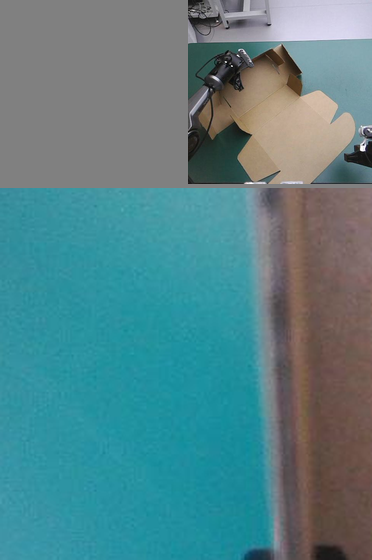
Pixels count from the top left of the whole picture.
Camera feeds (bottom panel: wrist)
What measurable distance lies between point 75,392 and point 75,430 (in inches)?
0.75

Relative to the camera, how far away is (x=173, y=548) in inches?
13.38

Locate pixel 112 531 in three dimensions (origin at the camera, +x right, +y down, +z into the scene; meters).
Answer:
(-0.034, 0.073, 0.363)

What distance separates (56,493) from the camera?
381mm

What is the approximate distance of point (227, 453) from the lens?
0.993 feet

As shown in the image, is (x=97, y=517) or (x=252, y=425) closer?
(x=252, y=425)

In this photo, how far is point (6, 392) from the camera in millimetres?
382

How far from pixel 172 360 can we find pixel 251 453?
0.160ft

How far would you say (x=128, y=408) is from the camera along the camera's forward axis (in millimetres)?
332

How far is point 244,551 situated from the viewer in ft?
1.025

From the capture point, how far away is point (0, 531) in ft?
1.381

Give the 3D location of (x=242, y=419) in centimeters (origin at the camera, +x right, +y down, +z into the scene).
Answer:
(2.1, 1.7, 29.3)

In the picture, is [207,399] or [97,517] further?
[97,517]

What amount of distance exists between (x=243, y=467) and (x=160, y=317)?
0.067 m

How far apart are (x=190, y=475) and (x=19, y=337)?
0.105 metres

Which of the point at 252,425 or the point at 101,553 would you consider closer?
the point at 252,425

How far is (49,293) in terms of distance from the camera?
0.342 metres
